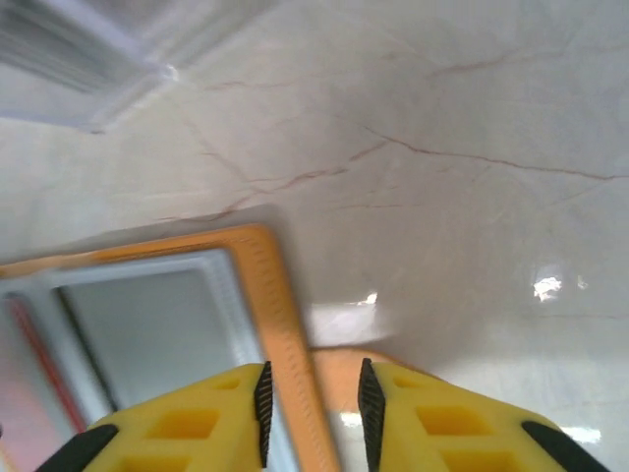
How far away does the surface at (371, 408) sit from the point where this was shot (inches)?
3.3 inches.
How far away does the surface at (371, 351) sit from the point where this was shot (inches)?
4.3 inches.
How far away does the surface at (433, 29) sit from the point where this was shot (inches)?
3.1 inches.
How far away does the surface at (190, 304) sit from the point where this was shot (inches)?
4.4 inches.
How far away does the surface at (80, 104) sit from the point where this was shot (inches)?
4.1 inches.
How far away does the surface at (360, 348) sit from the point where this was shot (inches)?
4.3 inches.
